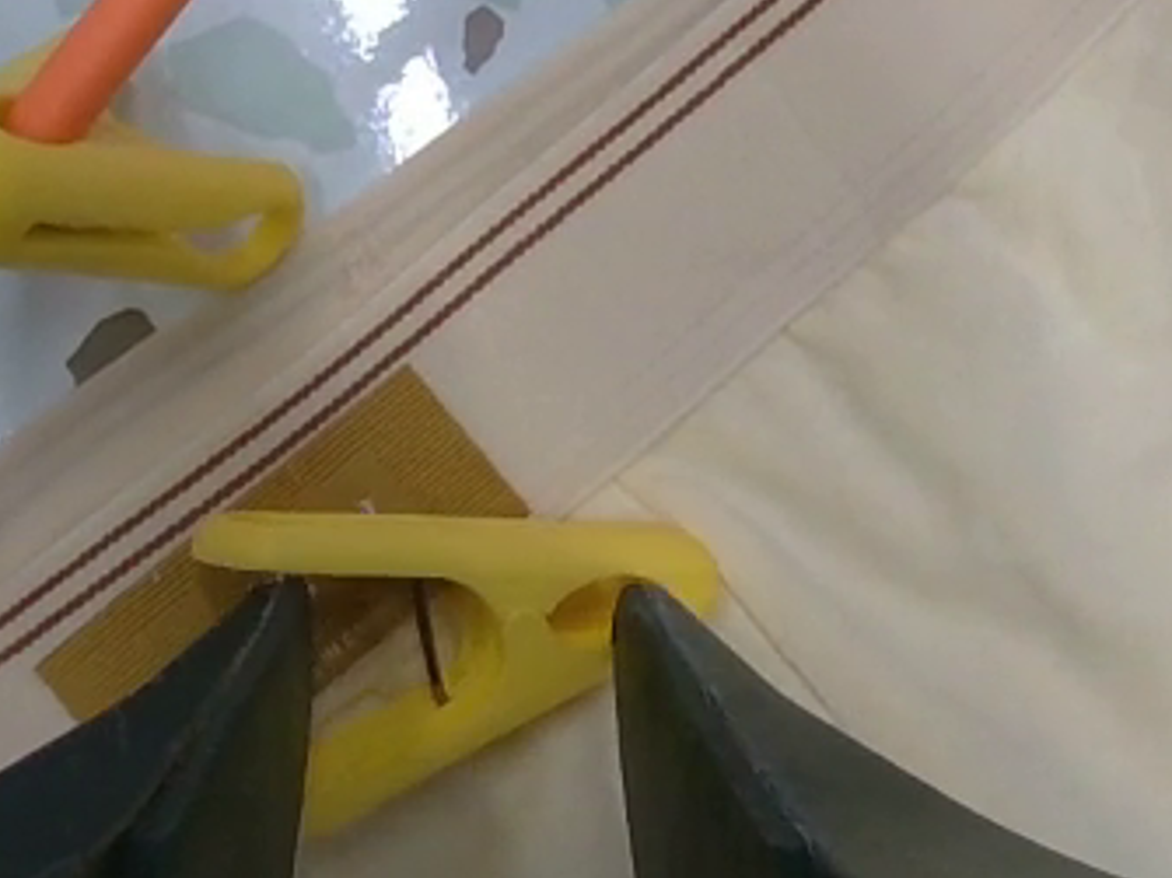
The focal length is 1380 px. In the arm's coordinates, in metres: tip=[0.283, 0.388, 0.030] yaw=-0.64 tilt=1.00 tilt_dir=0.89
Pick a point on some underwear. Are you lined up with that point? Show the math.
Underwear: pixel (1030, 246)
Going straight down, the gripper lands at: (456, 617)
Offset right in the image ≈ 0.072 m
Offset up in the image ≈ 0.046 m
Image right, in the arm's axes = (cos(yaw), sin(yaw)) = (cos(-0.64), sin(-0.64)) = (0.802, -0.597)
Image up, in the arm's axes = (-sin(yaw), cos(yaw)) = (0.597, 0.802)
Move = offset right × image right + offset up × image up = 0.072 × (0.802, -0.597) + 0.046 × (0.597, 0.802) = (0.085, -0.006) m
Target = tip + move = (0.283, 0.388) + (0.085, -0.006) = (0.368, 0.382) m
Length of the move = √(0.085² + (-0.006)²) = 0.085 m
Lined up (within 0.02 m)? 0.085 ≥ 0.02, so no
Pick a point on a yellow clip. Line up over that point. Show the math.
Yellow clip: pixel (113, 204)
Going straight down, the gripper lands at: (456, 617)
Offset right in the image ≈ -0.034 m
Offset up in the image ≈ 0.039 m
Image right, in the arm's axes = (cos(yaw), sin(yaw)) = (cos(-0.64), sin(-0.64)) = (0.802, -0.597)
Image up, in the arm's axes = (-sin(yaw), cos(yaw)) = (0.597, 0.802)
Move = offset right × image right + offset up × image up = -0.034 × (0.802, -0.597) + 0.039 × (0.597, 0.802) = (-0.004, 0.052) m
Target = tip + move = (0.283, 0.388) + (-0.004, 0.052) = (0.279, 0.440) m
Length of the move = √((-0.004)² + 0.052²) = 0.052 m
Already lined up (within 0.02 m)? 0.052 ≥ 0.02, so no
